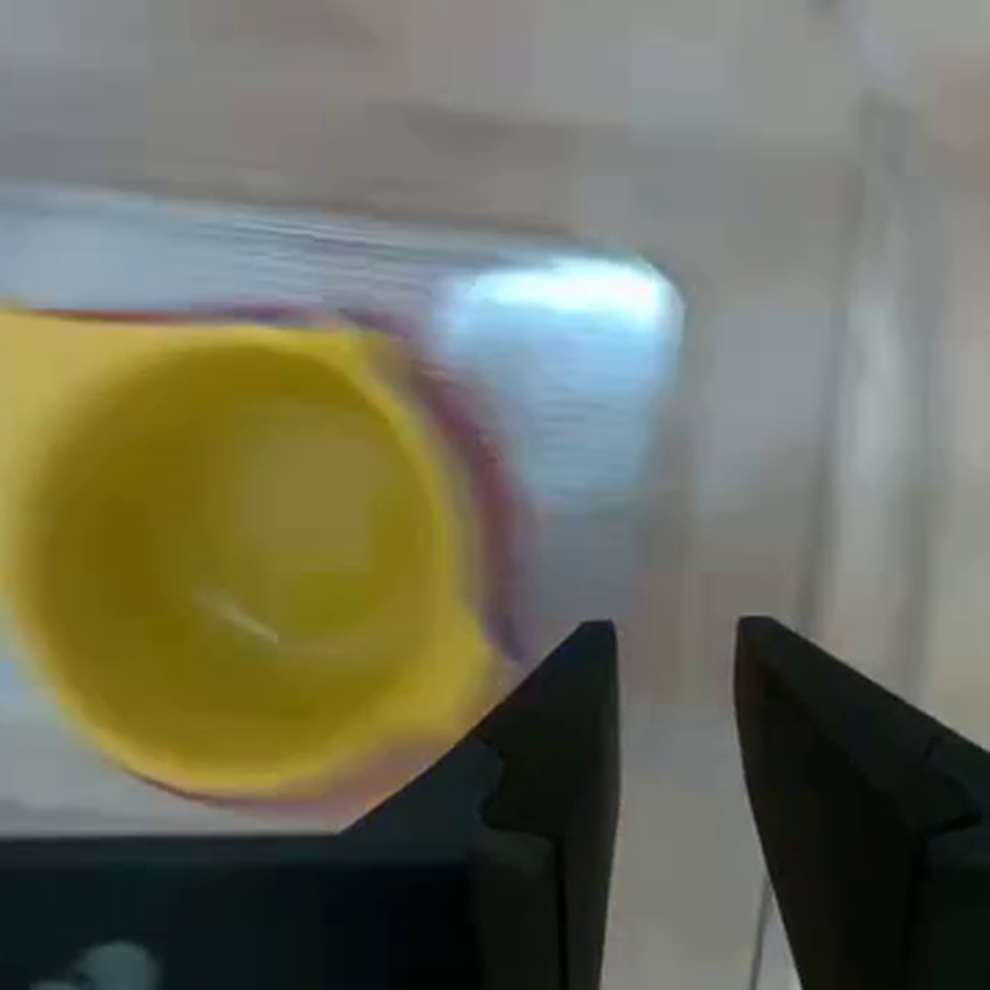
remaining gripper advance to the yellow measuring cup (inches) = 3
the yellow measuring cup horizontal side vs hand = left
